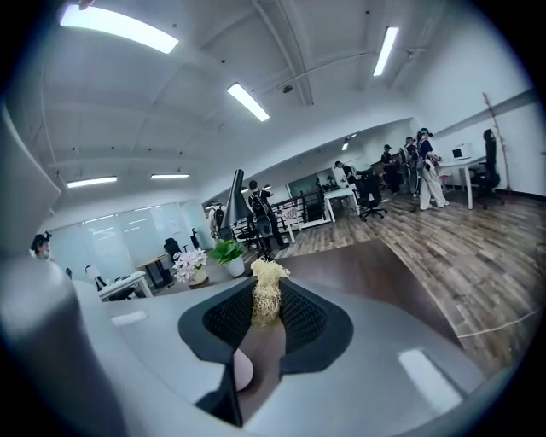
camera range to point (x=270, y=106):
2.78m
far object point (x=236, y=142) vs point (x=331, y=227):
point (x=236, y=142)
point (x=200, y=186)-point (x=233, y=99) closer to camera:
point (x=233, y=99)
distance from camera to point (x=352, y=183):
3.23m
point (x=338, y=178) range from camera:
4.11m
